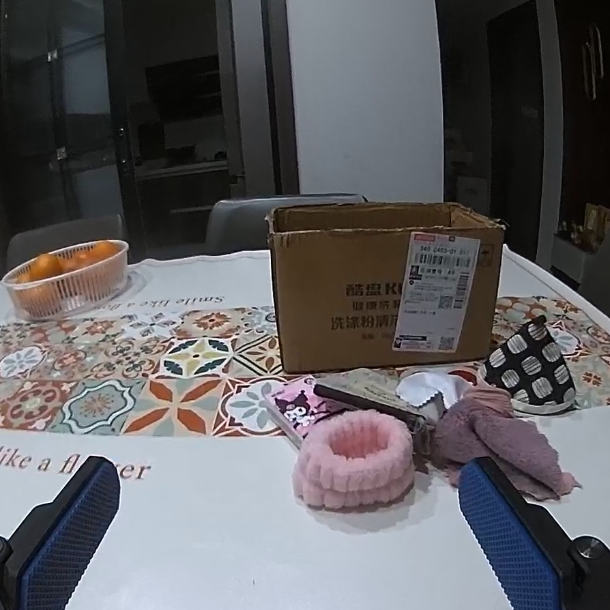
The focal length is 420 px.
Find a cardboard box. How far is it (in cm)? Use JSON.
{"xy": [386, 284], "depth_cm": 39.0}
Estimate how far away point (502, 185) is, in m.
3.102
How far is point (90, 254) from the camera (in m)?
0.741
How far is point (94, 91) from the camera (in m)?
1.478
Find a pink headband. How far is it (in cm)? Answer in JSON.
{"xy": [353, 465], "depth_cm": 25.5}
